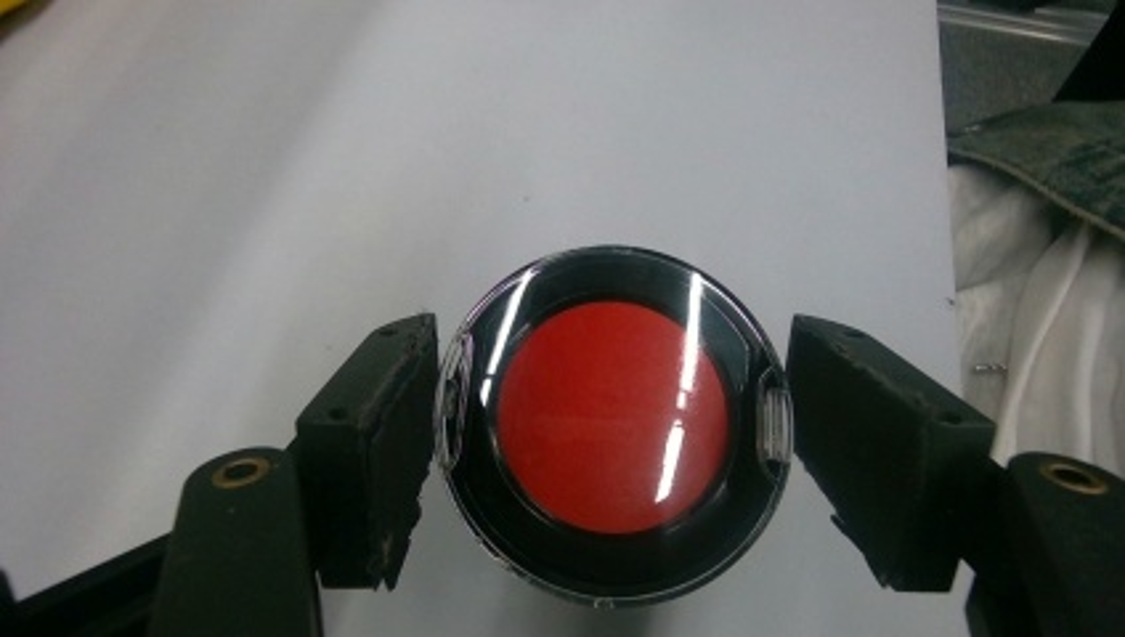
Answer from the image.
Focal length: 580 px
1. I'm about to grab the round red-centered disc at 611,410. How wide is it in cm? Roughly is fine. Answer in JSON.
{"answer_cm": 3}
